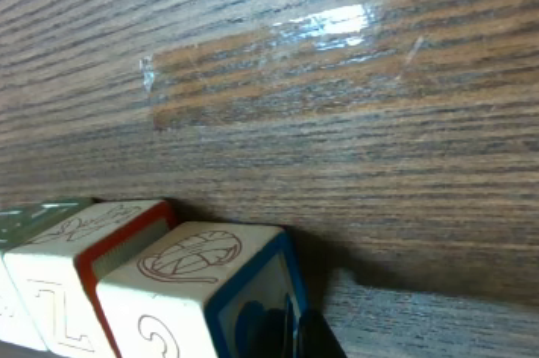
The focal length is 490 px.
### side-to-side offset of the cube near column 185, row 296 from fingertips
1.9 cm to the left.

### Report the cube near column 185, row 296's offset above or below the gripper's aim line in the gripper frame.
1.2 cm up.

